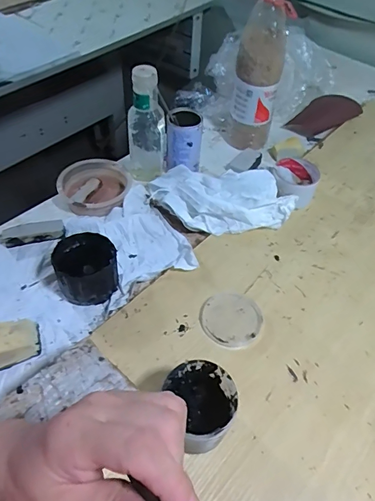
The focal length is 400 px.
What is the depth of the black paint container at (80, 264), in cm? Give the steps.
Edge pixels: (84, 232), (84, 305)
Physical size ~ 10.6 cm
Size in pixels = 305 - 232 = 73 px
Depth = focal length * physical size / size in pixels = 400 * 10.6 / 73 = 58.1 cm
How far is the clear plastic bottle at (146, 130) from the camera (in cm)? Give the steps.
Edge pixels: (143, 64), (149, 181)
Physical size ~ 20.7 cm
Size in pixels = sqrt((149 - 143)**2 + (181 - 64)**2) = 117 px
Depth = focal length * physical size / size in pixels = 400 * 20.7 / 117 = 70.8 cm
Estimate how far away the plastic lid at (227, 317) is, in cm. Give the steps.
Edge pixels: (199, 320), (263, 320)
Physical size ~ 9.0 cm
Size in pixels = 263 - 199 = 64 px
Depth = focal length * physical size / size in pixels = 400 * 9.0 / 64 = 56.2 cm
